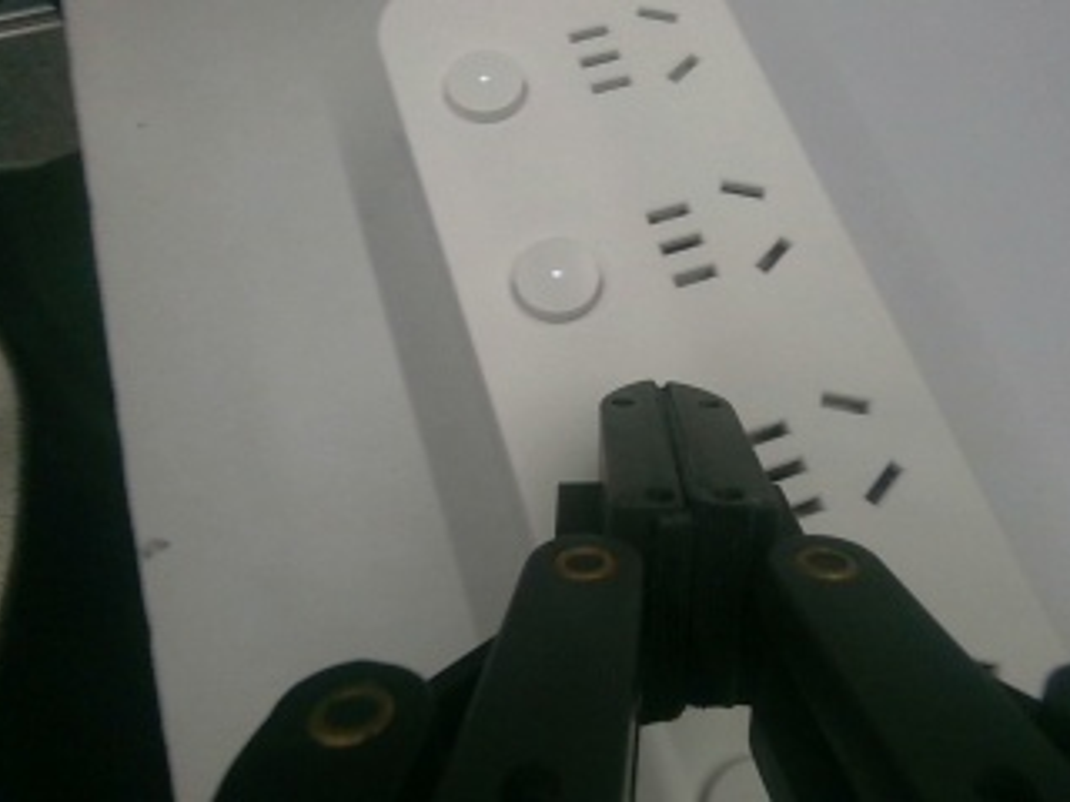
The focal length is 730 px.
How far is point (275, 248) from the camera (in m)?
0.16
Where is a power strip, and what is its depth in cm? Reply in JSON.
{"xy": [673, 215], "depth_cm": 12.7}
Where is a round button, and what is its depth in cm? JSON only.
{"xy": [560, 279], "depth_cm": 12.1}
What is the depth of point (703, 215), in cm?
12.7
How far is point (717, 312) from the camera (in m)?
0.12
